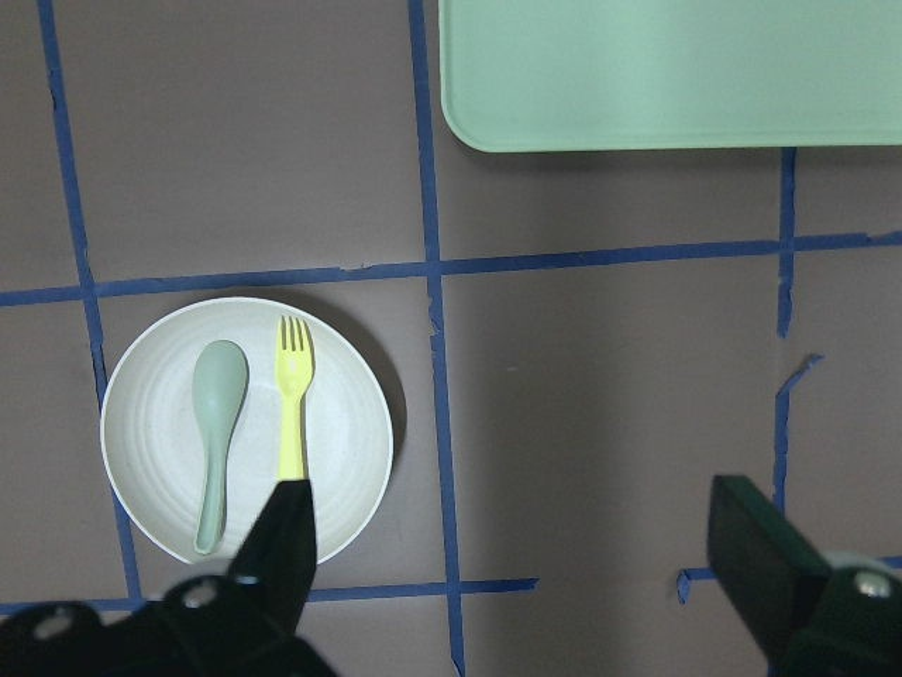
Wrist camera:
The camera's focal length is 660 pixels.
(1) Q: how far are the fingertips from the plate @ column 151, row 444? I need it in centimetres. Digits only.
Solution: 38.7
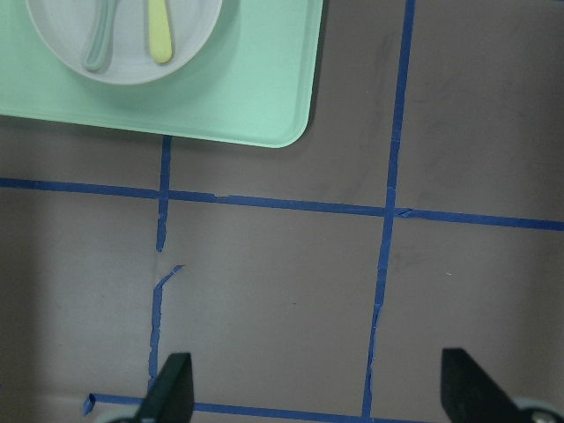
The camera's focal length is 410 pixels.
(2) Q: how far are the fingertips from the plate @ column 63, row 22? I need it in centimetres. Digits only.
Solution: 43.8
